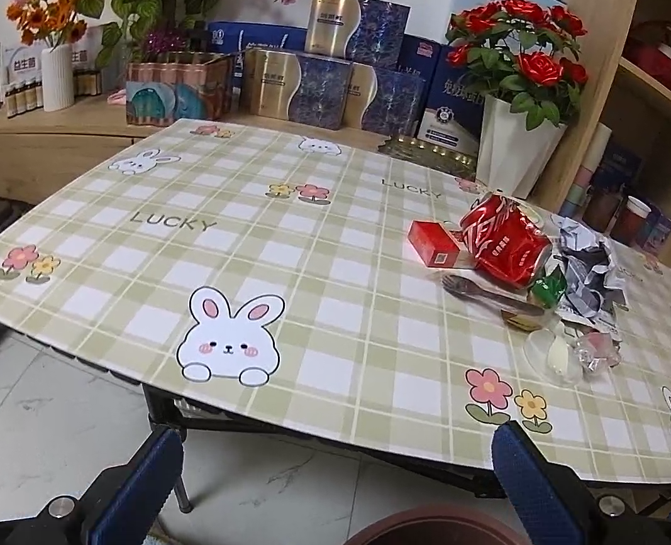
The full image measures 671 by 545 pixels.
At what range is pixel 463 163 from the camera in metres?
0.845

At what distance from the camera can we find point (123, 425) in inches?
25.89

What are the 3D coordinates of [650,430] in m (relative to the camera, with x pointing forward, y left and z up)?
(0.260, -0.310, -0.143)

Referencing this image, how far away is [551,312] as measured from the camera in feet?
1.081

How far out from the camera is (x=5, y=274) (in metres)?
0.265

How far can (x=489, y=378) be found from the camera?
0.925 feet

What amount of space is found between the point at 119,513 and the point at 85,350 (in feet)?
0.690

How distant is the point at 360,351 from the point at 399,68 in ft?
2.580

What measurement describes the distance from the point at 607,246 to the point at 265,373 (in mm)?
359

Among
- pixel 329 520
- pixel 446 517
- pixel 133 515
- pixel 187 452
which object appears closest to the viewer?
pixel 133 515

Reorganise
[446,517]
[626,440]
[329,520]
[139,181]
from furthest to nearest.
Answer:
[329,520] > [139,181] > [446,517] > [626,440]

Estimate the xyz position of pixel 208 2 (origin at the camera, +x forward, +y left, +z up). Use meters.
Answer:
(0.859, 0.351, 0.776)

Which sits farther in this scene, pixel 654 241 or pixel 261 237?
pixel 654 241

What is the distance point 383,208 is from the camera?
1.590ft

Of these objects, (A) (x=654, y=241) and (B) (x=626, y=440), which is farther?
(A) (x=654, y=241)

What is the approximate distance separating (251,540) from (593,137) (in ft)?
3.296

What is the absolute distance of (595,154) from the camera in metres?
0.646

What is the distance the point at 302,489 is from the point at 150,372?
53.7 cm

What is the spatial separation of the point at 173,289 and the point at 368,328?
160 millimetres

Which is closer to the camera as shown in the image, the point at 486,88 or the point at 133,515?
the point at 133,515

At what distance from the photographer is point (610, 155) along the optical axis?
834 millimetres

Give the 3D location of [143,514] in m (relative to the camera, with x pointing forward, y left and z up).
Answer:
(0.071, 0.046, -0.056)

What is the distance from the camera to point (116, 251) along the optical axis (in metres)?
0.319
